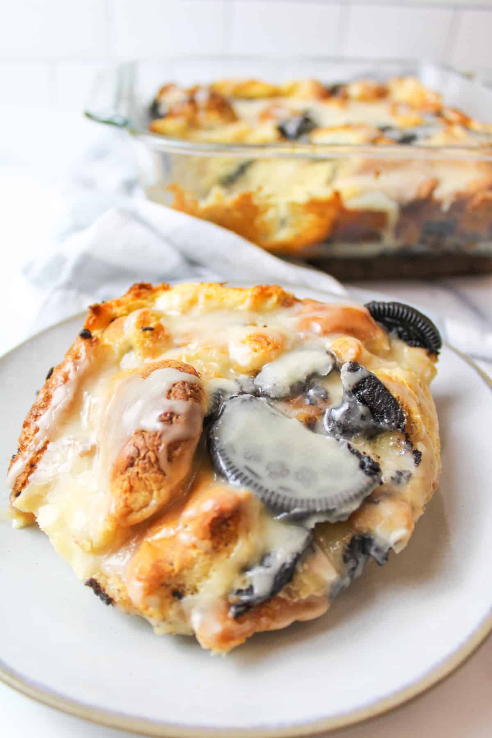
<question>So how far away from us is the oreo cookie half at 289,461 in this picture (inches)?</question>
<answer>Around 10.3 in.</answer>
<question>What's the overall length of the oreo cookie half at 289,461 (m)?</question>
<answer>I'd put the oreo cookie half at 289,461 at 0.043 m.</answer>
